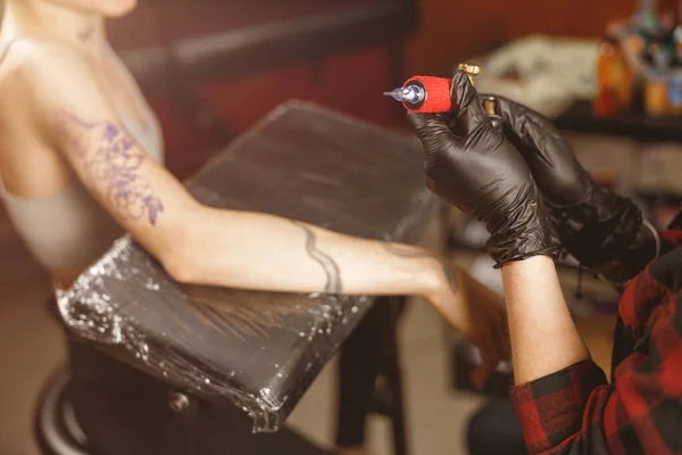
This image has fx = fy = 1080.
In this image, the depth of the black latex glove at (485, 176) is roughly 972 millimeters.
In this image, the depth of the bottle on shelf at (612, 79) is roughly 1866 millimeters.
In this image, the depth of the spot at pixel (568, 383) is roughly 961 millimeters.
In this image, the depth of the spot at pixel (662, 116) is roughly 1848 millimeters.
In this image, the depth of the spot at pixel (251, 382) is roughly 965 millimeters.
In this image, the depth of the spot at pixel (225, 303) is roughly 1045 millimeters.
